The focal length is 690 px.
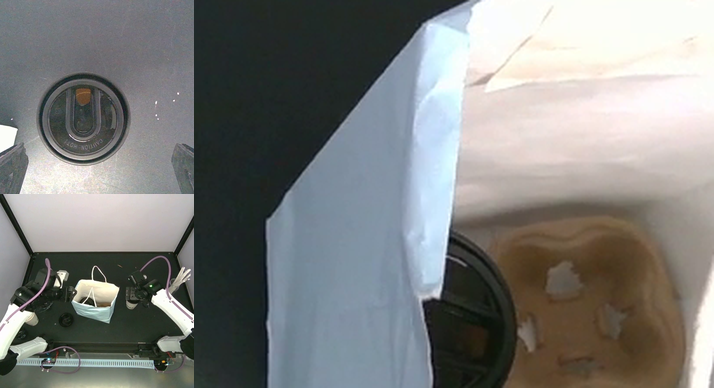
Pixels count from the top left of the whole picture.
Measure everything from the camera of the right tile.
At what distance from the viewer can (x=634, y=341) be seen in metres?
0.375

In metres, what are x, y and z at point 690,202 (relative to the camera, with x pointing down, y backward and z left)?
(0.005, -0.352, -0.119)

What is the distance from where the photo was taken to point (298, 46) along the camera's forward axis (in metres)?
0.419

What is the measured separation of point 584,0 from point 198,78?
0.297 metres

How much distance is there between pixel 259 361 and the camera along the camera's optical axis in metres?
0.356

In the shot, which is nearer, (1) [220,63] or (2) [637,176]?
(2) [637,176]

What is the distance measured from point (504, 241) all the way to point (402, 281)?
0.852 feet

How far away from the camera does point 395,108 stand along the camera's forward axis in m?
0.148

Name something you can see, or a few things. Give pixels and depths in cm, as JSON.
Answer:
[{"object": "brown pulp carrier", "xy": [589, 315], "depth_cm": 40.3}]

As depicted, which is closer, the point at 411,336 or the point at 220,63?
the point at 411,336

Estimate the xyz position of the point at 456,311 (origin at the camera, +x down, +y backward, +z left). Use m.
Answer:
(0.049, -0.284, -0.001)

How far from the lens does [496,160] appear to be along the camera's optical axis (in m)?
0.297

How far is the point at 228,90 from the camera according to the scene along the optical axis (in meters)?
0.396

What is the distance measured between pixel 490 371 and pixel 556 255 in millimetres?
122

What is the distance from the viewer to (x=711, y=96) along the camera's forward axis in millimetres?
244

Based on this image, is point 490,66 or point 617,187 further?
point 617,187

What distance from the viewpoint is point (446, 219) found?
128 millimetres

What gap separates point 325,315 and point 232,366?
0.573ft
